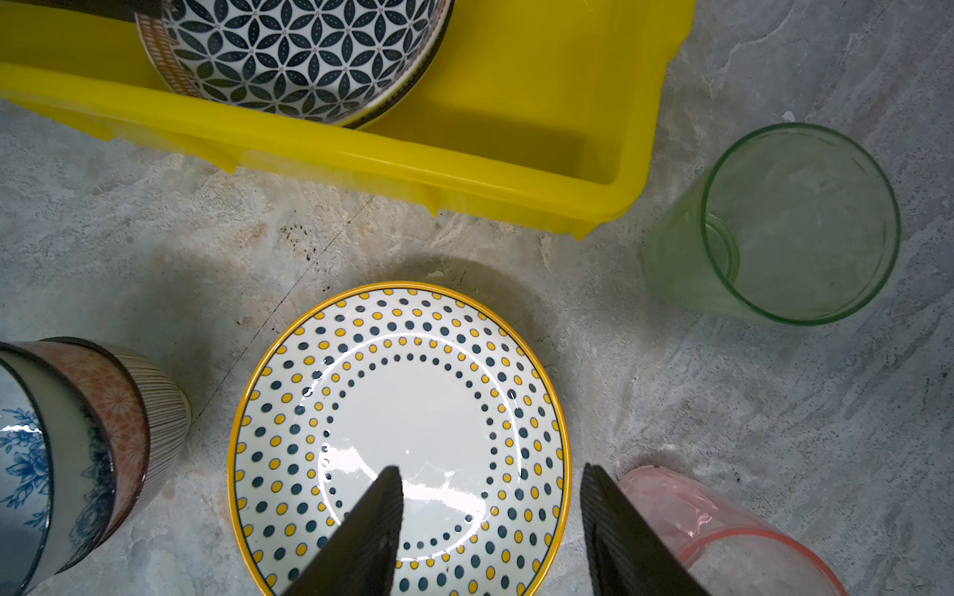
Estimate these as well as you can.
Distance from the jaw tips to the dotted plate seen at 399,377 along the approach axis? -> 11.9 cm.
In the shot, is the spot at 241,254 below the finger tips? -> No.
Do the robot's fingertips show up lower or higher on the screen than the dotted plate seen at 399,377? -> Lower.
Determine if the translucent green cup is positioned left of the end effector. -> No.
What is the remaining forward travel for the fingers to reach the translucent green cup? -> 14.9 cm.
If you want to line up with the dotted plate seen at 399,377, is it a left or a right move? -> Left.
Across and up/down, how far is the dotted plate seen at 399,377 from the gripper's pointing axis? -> 6.0 cm left / 6.3 cm down.
